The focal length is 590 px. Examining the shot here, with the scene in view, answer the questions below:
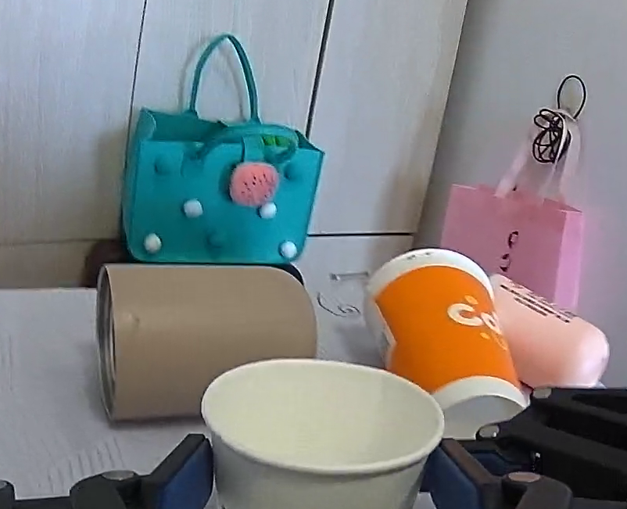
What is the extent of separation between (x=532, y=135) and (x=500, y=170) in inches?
5.69

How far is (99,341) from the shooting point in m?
0.295

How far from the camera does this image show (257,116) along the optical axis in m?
1.028

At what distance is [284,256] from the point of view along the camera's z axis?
0.936 metres

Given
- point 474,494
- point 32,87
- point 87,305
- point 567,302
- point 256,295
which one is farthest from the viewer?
point 567,302

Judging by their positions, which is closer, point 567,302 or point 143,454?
point 143,454

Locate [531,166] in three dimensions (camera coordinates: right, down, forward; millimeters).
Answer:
(392, -166, 1002)

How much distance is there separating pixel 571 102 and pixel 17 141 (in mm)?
945

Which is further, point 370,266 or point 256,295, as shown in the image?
point 370,266

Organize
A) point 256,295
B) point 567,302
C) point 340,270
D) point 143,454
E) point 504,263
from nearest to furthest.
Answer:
1. point 143,454
2. point 256,295
3. point 567,302
4. point 504,263
5. point 340,270

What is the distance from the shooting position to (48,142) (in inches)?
33.68

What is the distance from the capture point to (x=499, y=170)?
1132 mm

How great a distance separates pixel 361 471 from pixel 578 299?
3.060ft

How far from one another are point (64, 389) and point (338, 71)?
92.1 centimetres

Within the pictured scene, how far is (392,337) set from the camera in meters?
0.324

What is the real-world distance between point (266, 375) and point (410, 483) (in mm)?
55

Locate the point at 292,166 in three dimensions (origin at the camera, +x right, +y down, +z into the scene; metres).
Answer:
(-0.032, -0.132, 0.868)

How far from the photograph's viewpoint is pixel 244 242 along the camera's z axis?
2.928 ft

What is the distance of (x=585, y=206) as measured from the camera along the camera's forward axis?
0.933 metres

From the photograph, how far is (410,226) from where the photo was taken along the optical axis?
1.323m

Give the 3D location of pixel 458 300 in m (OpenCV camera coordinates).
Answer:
(0.082, 0.025, 0.322)

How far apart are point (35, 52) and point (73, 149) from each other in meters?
0.174
